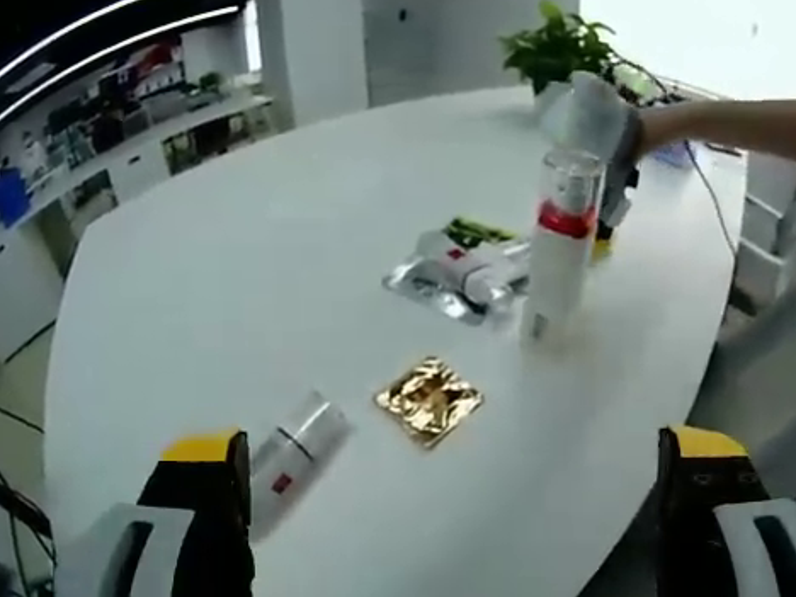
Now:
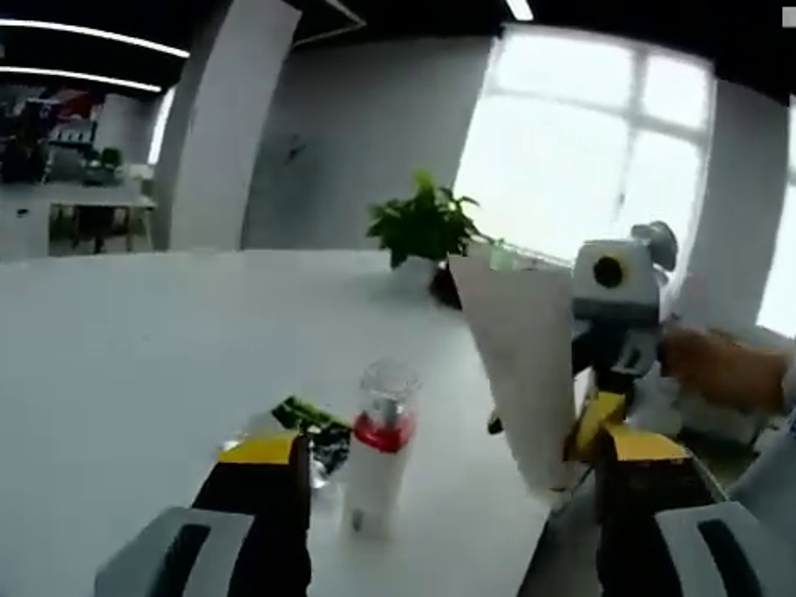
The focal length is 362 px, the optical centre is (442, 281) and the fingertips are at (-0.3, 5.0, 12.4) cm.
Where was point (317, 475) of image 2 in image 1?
[494, 286]
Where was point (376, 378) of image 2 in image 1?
[558, 158]
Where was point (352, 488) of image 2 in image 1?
[533, 294]
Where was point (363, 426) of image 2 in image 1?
[548, 211]
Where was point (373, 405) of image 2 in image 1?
[557, 188]
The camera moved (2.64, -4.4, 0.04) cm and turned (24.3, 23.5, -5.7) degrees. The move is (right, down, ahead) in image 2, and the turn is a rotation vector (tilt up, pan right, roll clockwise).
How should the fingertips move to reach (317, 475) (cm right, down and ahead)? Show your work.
In image 1: (494, 286)
Lens distortion: too large to triangulate
Depth ≈ 29.9 cm
Right of the camera ≈ -12.2 cm
Down from the camera ≈ 18.8 cm
Offset = (right, down, depth) − fingertips = (-12.2, 18.8, 29.9) − (-0.3, 5.0, 12.4) = (-11.9, 13.8, 17.5) cm
Between the fingers? no
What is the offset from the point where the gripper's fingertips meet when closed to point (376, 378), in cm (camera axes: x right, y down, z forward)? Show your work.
In image 1: (558, 158)
Lens distortion: too large to triangulate
Depth ≈ 24.1 cm
Right of the camera ≈ -4.5 cm
Down from the camera ≈ 6.7 cm
Offset = (right, down, depth) − fingertips = (-4.5, 6.7, 24.1) − (-0.3, 5.0, 12.4) = (-4.2, 1.7, 11.7) cm
Between the fingers? no
